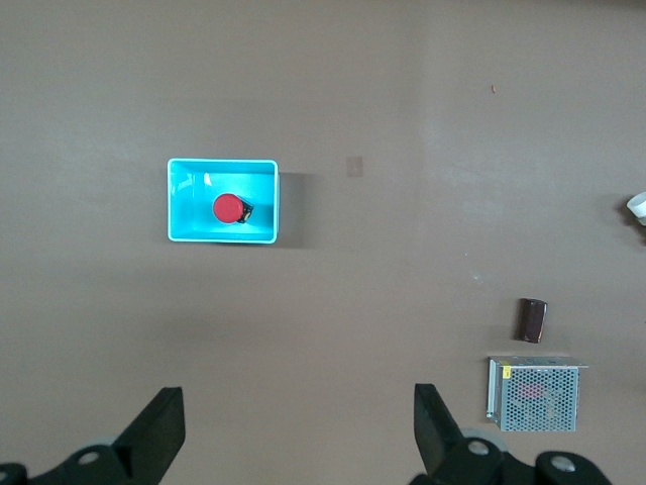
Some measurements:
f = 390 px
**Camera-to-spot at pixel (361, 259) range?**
58.2 centimeters.

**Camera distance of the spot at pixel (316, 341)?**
59.2 centimeters.

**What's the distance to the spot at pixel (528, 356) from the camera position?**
58.9 centimeters.

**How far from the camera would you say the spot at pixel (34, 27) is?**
56.0 centimeters.

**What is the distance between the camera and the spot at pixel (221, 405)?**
60.2 centimeters.

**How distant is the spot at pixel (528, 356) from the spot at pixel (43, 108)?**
81.0 centimeters.

